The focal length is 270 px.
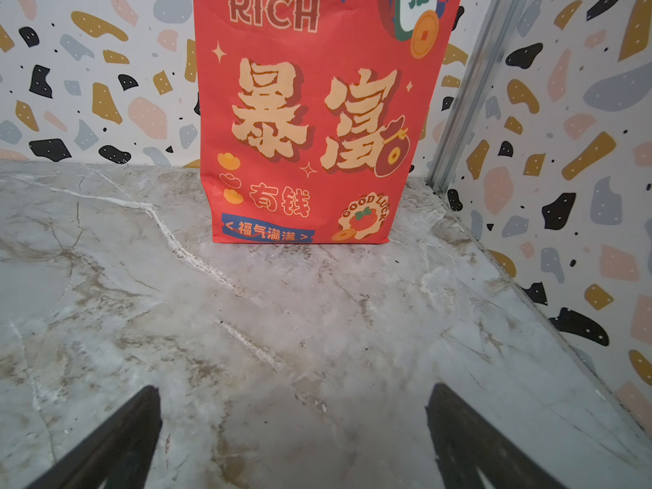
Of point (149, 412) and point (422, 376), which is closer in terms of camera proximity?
point (149, 412)

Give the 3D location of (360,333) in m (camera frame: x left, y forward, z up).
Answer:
(-0.027, 0.234, -0.069)

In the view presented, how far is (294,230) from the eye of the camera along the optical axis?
29.1cm

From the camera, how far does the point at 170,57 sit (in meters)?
0.37

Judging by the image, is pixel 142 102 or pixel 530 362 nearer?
pixel 530 362

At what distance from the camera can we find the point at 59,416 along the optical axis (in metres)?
0.15

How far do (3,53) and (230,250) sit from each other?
1.402 ft

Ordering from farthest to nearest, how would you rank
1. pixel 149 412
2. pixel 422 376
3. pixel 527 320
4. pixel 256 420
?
pixel 527 320 > pixel 422 376 > pixel 256 420 > pixel 149 412

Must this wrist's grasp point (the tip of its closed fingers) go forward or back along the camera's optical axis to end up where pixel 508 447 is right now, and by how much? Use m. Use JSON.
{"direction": "back", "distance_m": 0.023}

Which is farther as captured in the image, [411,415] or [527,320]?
[527,320]

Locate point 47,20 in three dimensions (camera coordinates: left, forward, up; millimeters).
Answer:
(368, 319, 276)

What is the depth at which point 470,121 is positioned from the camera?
1.442 feet

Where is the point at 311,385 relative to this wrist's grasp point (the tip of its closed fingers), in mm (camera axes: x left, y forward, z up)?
(1, 100, -43)

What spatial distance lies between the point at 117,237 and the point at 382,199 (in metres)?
0.29

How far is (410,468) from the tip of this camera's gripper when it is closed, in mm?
121

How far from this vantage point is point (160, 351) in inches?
7.59

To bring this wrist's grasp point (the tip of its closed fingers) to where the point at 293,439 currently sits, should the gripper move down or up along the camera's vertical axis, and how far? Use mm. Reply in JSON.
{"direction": "down", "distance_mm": 62}

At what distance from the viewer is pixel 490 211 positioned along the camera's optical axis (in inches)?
15.22

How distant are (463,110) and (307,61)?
1.086ft

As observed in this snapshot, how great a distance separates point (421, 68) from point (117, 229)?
0.34 metres

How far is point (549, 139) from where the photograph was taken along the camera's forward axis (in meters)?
0.33

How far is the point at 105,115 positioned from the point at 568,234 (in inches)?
24.30

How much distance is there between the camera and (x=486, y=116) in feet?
1.35

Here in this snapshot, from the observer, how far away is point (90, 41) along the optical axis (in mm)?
339

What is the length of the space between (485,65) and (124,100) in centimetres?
53.1

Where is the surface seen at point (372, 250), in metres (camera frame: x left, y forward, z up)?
(-0.051, 0.319, -0.007)

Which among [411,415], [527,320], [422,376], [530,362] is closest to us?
[411,415]
